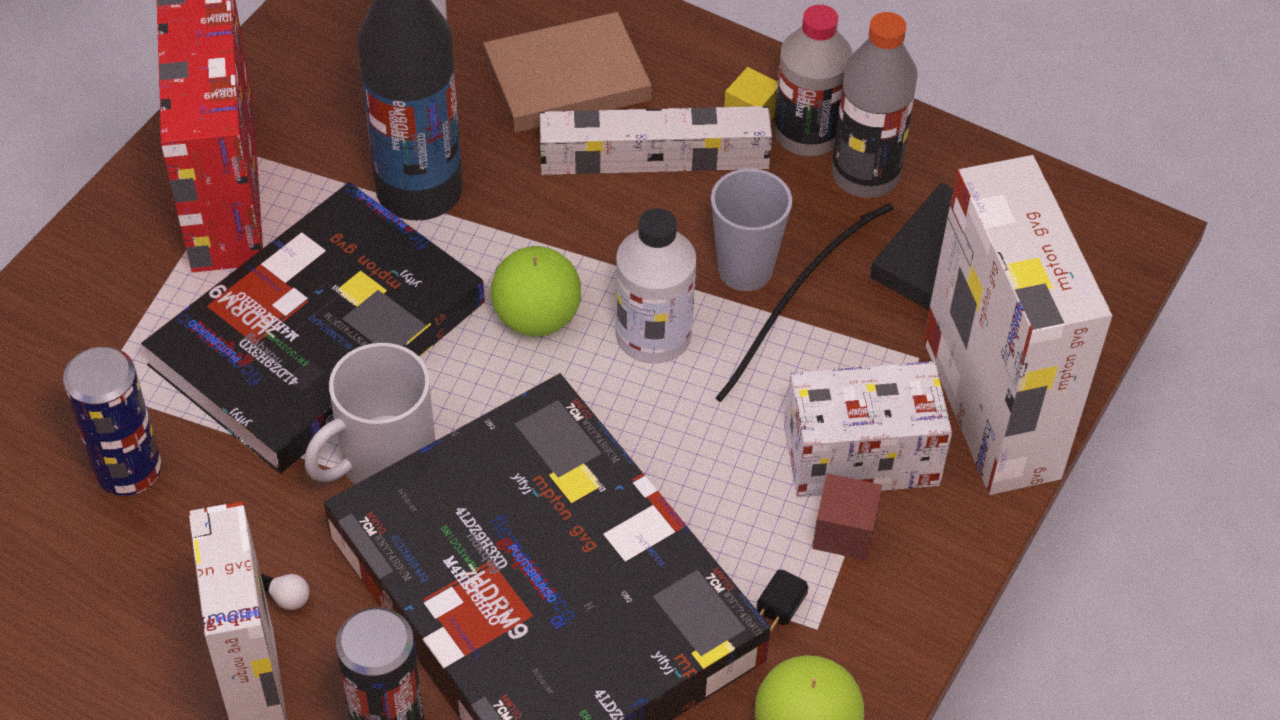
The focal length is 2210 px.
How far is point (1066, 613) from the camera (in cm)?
240.6
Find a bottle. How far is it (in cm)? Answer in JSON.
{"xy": [875, 110], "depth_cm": 184.4}
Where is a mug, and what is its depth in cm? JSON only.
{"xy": [374, 396], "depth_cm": 175.7}
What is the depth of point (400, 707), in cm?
154.9
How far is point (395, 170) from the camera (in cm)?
185.9
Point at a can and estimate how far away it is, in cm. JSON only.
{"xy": [113, 420], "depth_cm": 165.1}
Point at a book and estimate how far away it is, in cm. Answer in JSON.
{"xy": [309, 320], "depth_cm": 180.4}
